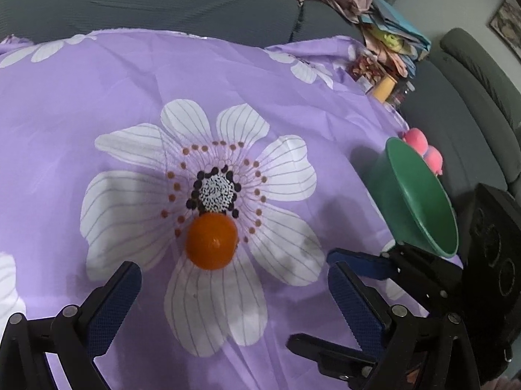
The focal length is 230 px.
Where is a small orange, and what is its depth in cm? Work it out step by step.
Location: (212, 238)
Endpoints: (206, 269), (217, 212)
Size in pixels = sqrt((217 - 206)^2 + (269 - 212)^2) = 58 px
Real size: about 4.1 cm
Depth = focal length * real size / size in pixels = 230 * 4.1 / 58 = 16.3 cm
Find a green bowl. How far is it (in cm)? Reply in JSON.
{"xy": [396, 178], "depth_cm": 21.9}
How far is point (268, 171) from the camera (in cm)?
22.2
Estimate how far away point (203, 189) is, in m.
0.190
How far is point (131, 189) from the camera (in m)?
0.160
